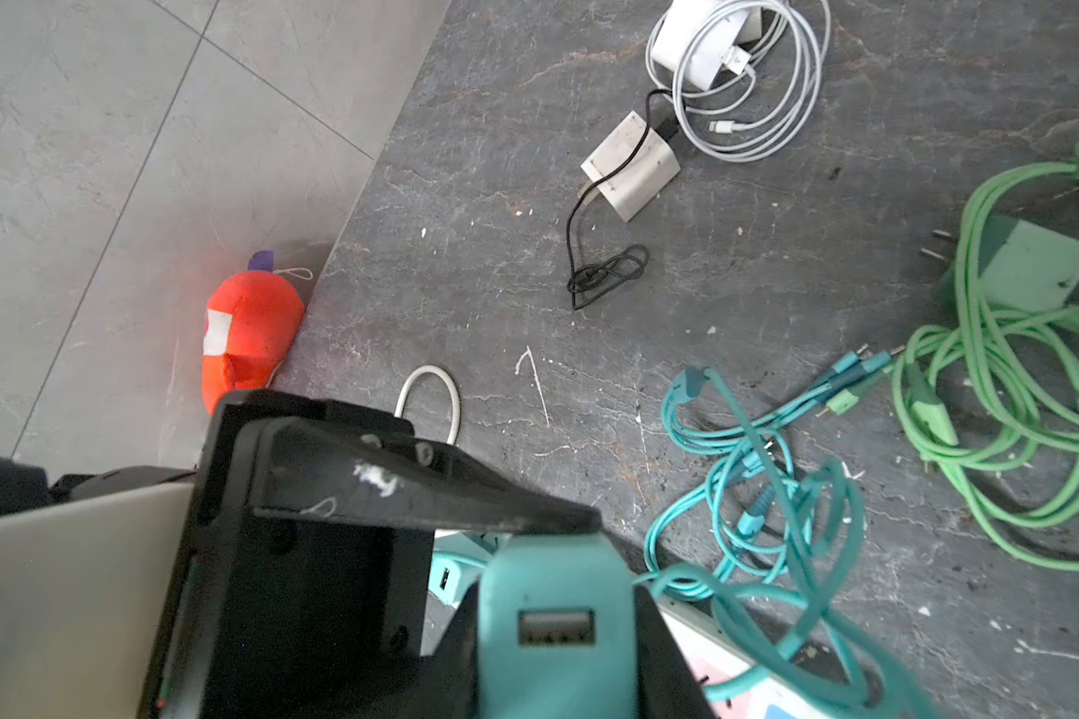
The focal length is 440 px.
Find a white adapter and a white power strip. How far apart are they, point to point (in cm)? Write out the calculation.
White adapter: at (635, 185), depth ≈ 33.2 cm
White power strip: at (767, 718), depth ≈ 22.4 cm
Difference across the image ≈ 29.5 cm
Depth difference = 33.2 - 22.4 = 10.8 cm
Distance = sqrt(difference across the image^2 + depth difference^2) = sqrt(29.5^2 + 10.8^2) = 31.4 cm
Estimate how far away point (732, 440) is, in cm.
28.3
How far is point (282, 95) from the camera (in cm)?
54.3
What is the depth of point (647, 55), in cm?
37.7
